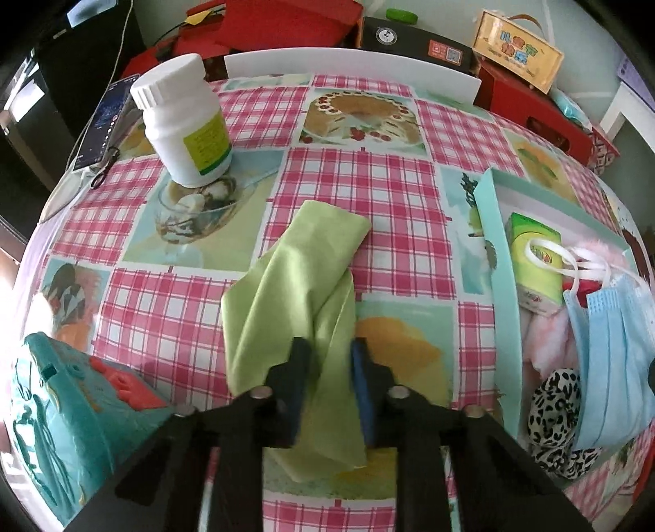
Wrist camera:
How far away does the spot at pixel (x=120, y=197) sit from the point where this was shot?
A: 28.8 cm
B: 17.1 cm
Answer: B
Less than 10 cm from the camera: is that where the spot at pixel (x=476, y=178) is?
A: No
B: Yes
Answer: A
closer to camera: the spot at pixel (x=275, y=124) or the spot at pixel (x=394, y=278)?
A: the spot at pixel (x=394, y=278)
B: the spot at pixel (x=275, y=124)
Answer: A
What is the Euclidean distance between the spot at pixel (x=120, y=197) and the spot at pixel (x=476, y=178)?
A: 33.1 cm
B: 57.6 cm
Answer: A
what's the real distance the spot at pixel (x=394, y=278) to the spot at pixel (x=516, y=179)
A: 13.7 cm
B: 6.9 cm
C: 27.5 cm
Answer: A
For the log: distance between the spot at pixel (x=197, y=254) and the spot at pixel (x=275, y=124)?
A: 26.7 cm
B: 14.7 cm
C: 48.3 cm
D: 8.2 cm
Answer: B
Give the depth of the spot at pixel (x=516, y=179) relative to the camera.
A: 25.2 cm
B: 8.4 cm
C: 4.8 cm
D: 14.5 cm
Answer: D
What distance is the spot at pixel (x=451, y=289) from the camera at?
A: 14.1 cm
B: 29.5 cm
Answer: A
